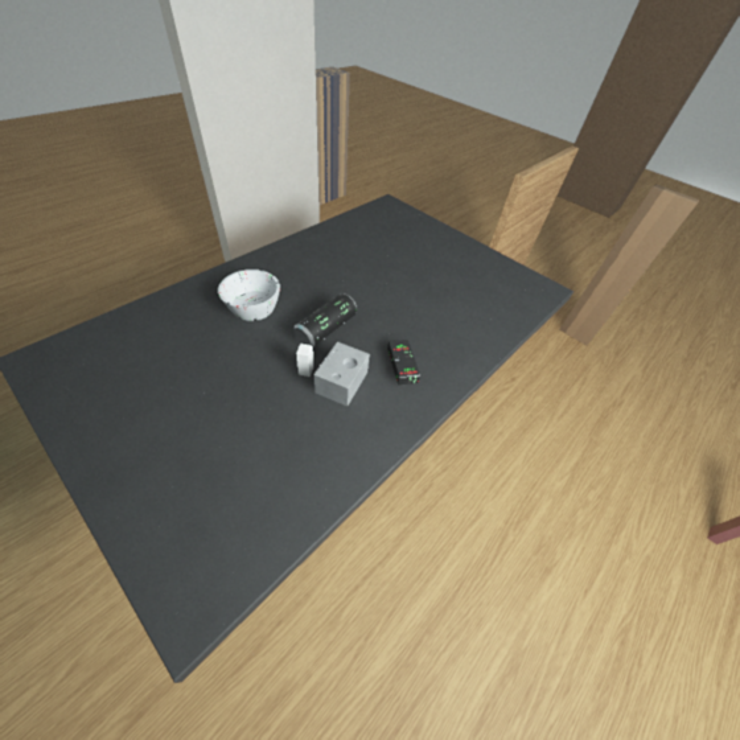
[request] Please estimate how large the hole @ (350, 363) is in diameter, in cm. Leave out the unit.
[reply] 2.5
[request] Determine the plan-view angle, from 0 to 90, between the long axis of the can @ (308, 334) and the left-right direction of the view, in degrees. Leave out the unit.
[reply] 52
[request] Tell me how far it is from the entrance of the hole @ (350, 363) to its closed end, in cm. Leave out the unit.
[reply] 1.2
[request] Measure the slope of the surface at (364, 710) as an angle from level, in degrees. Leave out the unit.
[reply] 0
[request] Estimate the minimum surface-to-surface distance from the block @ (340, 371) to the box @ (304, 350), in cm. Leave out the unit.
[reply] 2.6
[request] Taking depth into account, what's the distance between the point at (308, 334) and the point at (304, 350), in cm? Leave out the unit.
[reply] 5.6
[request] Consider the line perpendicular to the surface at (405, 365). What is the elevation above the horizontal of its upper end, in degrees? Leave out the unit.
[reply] 89
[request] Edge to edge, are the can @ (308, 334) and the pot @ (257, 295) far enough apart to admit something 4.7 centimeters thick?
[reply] yes
